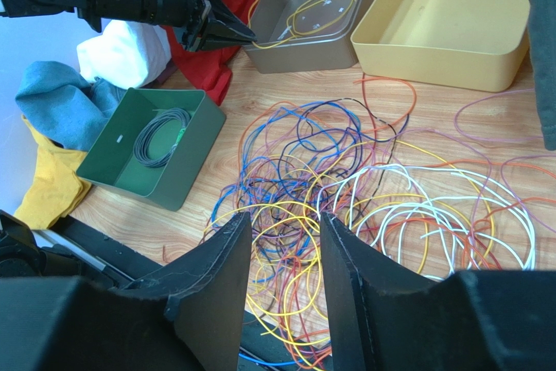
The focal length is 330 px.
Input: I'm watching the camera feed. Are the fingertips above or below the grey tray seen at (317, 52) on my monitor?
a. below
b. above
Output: a. below
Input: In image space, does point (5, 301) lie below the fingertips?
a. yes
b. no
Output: a. yes
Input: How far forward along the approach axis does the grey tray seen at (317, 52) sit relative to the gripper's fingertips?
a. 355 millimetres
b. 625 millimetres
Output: a. 355 millimetres
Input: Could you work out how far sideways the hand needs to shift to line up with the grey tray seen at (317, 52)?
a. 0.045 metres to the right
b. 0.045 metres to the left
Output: a. 0.045 metres to the right
